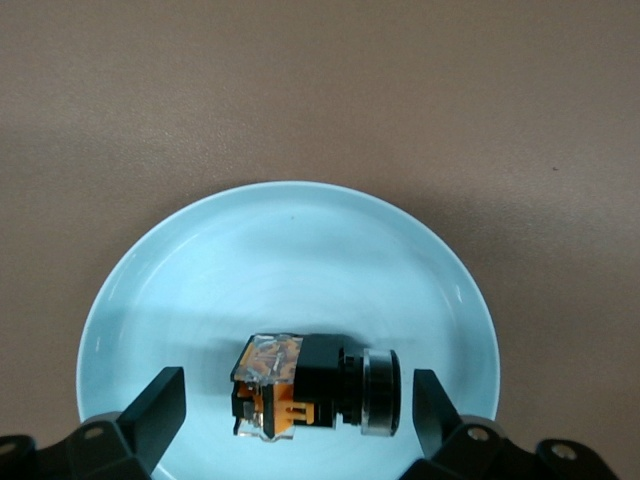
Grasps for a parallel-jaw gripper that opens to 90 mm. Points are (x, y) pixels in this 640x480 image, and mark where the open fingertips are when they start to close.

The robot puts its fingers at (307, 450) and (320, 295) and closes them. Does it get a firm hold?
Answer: Yes

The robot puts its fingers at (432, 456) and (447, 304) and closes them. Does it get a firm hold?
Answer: No

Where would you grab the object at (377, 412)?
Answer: [[313, 429], [318, 319]]

